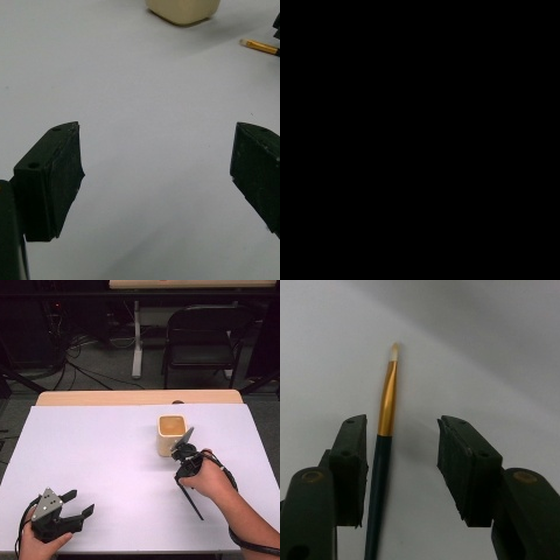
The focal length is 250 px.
So how far away from us is pixel (498, 362) in this picture?
Options: 18 centimeters | 12 centimeters | 8 centimeters
-> 12 centimeters
How far is pixel (495, 397) from me, looking through this camera?
Options: 83 centimeters | 45 centimeters | 13 centimeters | 24 centimeters
-> 13 centimeters
Need depth of the paintbrush seen at (384, 455) from the camera.
Options: 80 centimeters | 12 centimeters | 23 centimeters | 43 centimeters
-> 12 centimeters
What's the front-to-back distance from pixel (533, 496) to pixel (314, 371), relative to the camera?
Options: 3 centimeters | 5 centimeters
-> 5 centimeters
Which is more close to camera, pixel (504, 518) or pixel (459, 515)?
Options: pixel (504, 518) | pixel (459, 515)
-> pixel (504, 518)
From where this photo was taken, how far away is pixel (372, 353)?
Options: 12 centimeters | 6 centimeters | 2 centimeters | 3 centimeters
-> 12 centimeters
Give an estimate of the distance between pixel (459, 515) and the paintbrush seen at (384, 455).
Options: 5 centimeters | 2 centimeters | 3 centimeters
-> 5 centimeters
